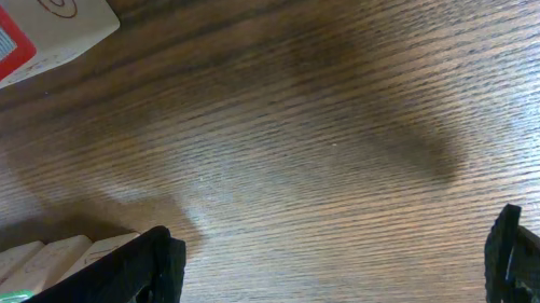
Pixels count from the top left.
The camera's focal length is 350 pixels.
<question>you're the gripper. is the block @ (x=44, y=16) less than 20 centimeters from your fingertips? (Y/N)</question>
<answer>Y</answer>
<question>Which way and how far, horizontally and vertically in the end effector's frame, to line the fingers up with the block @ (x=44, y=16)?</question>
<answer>left by 7.0 centimeters, then up by 5.8 centimeters</answer>
